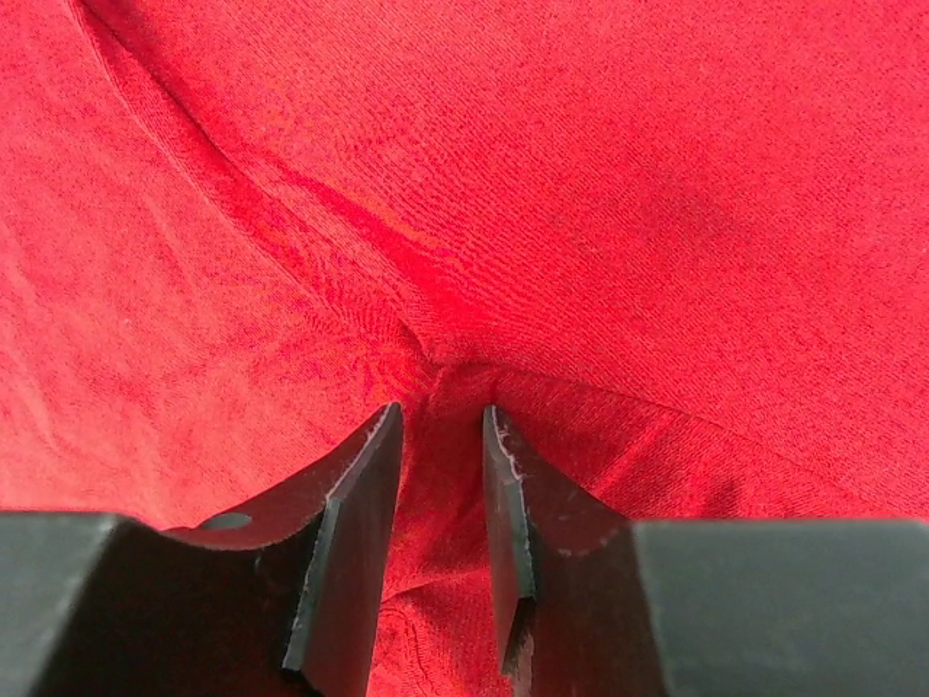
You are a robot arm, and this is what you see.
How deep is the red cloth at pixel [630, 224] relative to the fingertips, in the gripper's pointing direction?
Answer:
0.024 m forward.
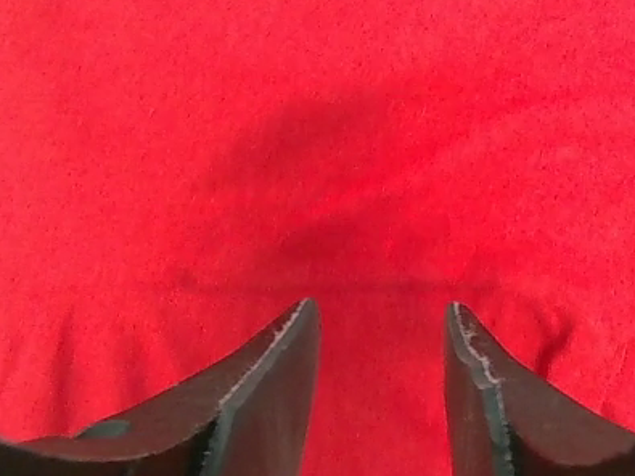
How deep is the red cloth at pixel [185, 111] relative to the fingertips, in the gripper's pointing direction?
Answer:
0.053 m forward.
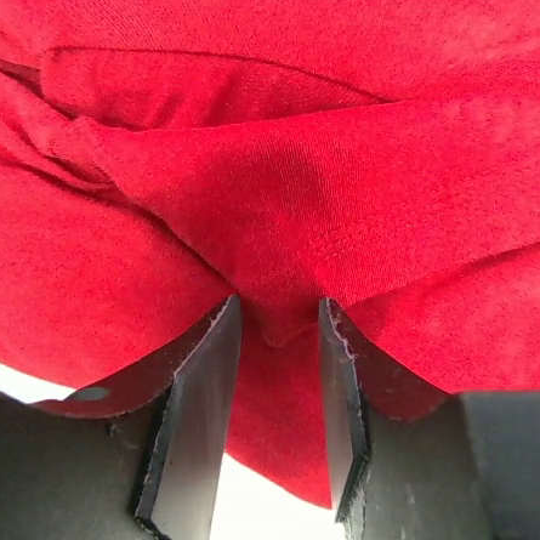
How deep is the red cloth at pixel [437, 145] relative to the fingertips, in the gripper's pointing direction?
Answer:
0.027 m forward.
